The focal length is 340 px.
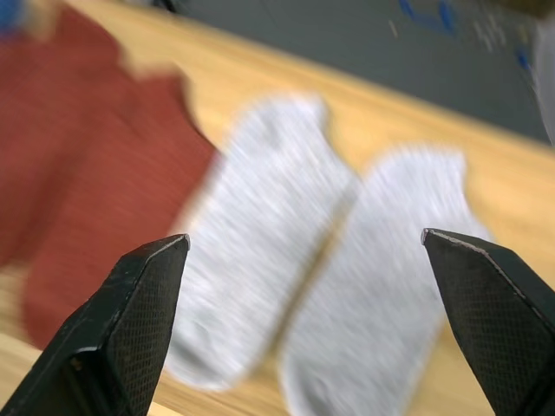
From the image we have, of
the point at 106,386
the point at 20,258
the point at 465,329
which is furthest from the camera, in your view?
the point at 20,258

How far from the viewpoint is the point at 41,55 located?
236 millimetres

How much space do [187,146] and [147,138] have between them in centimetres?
2.9

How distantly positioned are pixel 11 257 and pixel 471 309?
0.859 feet

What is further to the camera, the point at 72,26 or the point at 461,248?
the point at 72,26

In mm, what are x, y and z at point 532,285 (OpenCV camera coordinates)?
(50, 15, 66)

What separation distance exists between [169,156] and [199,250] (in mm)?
69

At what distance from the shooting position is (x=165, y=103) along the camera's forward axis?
0.24 m

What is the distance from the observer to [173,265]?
0.09 meters

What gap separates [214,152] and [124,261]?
0.541ft

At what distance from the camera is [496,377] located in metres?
0.07

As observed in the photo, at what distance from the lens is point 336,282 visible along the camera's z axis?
0.21m

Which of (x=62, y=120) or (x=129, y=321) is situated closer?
(x=129, y=321)

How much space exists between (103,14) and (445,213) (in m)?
0.28

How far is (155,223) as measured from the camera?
22.9 cm

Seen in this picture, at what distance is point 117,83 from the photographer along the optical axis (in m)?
0.24

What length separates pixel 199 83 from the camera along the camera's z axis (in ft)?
0.81

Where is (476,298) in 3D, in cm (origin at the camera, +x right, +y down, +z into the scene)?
(4.6, 2.1, 7.8)

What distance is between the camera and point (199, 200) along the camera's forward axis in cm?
23.0

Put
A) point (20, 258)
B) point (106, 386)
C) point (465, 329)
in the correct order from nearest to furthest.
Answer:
point (106, 386) < point (465, 329) < point (20, 258)

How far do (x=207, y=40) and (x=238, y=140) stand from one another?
0.08 m

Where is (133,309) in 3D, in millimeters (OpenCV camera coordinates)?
(-28, 20, 66)

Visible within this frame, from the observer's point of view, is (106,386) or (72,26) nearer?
(106,386)
